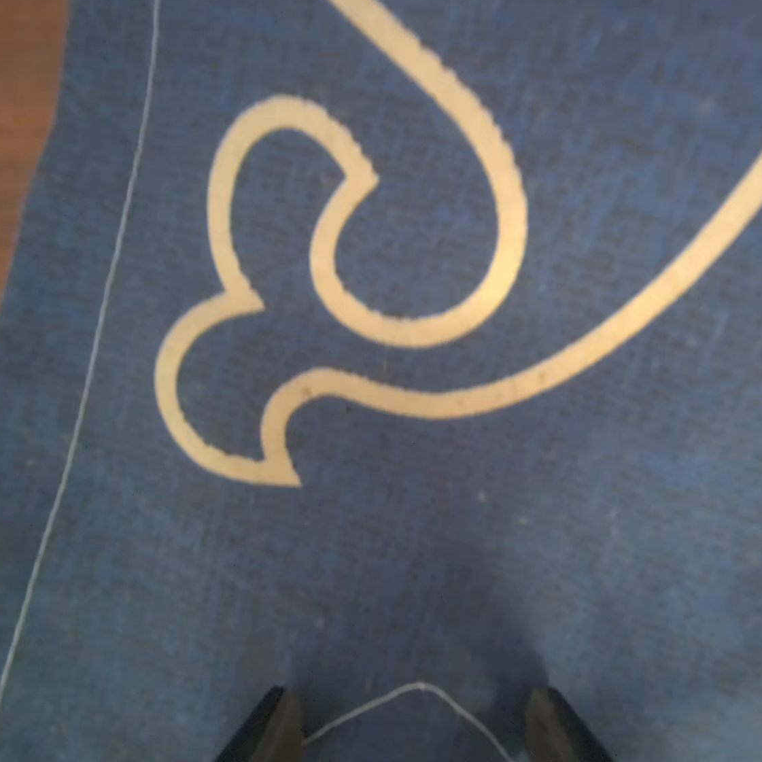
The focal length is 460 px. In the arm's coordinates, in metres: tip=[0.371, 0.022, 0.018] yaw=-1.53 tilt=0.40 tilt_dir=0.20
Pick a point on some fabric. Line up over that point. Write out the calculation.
Fabric: pixel (711, 509)
Spot straight below the gripper: (404, 678)
Gap right in the picture ~ 0.056 m
Gap up in the picture ~ 0.035 m
Picture right, in the arm's axes = (cos(yaw), sin(yaw)) = (cos(-1.53), sin(-1.53)) = (0.041, -0.999)
Picture up, in the arm's axes = (-sin(yaw), cos(yaw)) = (0.999, 0.041)
Move = gap right * picture right + gap up * picture up = 0.056 * (0.041, -0.999) + 0.035 * (0.999, 0.041) = (0.037, -0.055) m
New position = tip + move = (0.371, 0.022) + (0.037, -0.055) = (0.408, -0.033) m
Distance to move = sqrt(0.037**2 + (-0.055)**2) = 0.066 m
Lined up already (within 0.02 m)? 0.066 >= 0.02, so no
